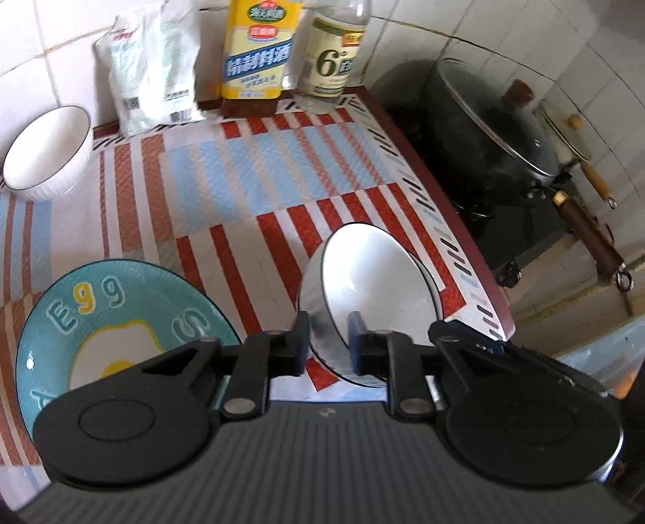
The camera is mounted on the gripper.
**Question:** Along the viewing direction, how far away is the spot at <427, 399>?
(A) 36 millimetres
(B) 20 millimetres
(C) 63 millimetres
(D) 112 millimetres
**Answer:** C

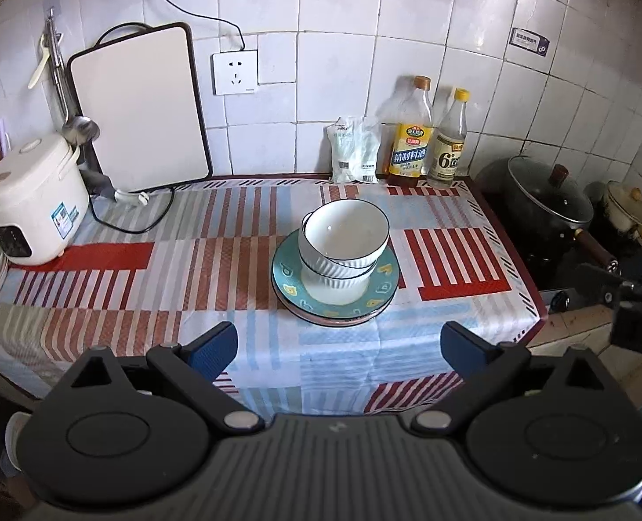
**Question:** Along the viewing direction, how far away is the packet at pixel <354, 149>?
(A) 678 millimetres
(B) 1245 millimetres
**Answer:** A

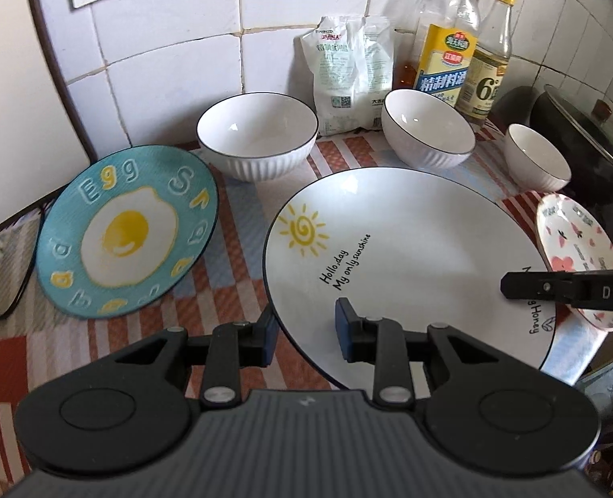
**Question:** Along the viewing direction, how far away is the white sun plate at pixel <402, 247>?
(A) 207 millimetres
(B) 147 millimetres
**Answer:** A

